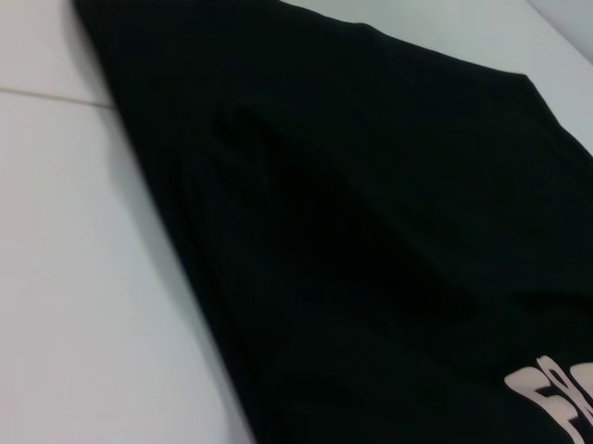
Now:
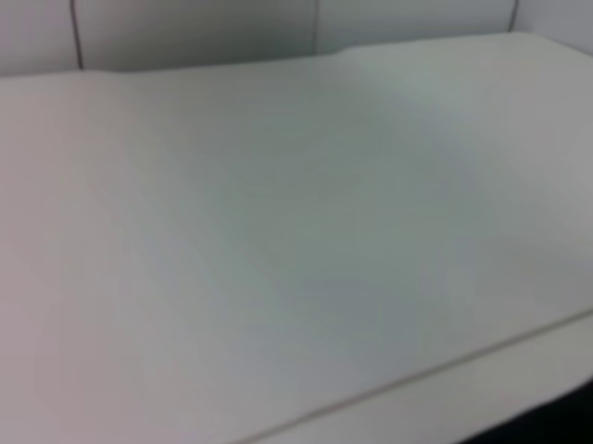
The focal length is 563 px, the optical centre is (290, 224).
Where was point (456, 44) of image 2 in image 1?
out of view
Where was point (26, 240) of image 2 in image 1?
out of view
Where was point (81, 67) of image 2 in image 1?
out of view
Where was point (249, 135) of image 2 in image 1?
out of view
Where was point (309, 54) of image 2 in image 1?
out of view
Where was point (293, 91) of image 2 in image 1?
out of view
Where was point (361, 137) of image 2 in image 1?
out of view
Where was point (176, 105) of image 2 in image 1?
out of view
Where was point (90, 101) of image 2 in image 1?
out of view
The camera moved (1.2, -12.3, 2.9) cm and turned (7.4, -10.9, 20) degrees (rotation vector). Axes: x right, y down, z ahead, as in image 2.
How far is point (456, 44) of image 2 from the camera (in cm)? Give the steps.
In image 1: out of view, so can't triangulate
Estimated depth: about 90.9 cm
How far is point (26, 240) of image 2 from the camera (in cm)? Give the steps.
In image 1: out of view, so can't triangulate
Estimated depth: about 44.0 cm
